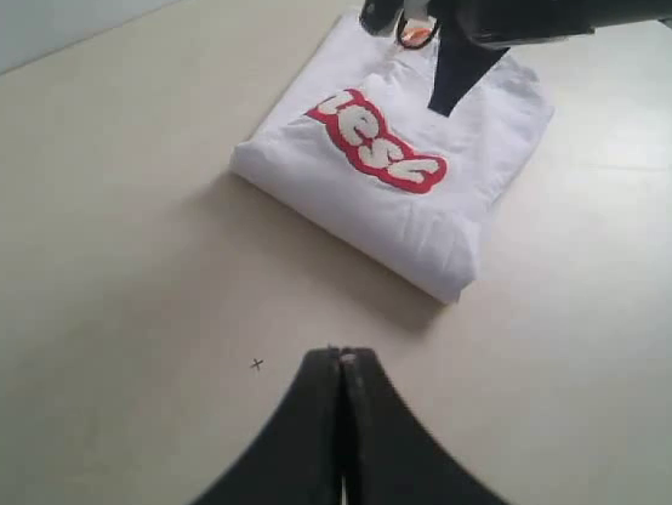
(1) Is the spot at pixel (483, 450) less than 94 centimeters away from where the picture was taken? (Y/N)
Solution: Y
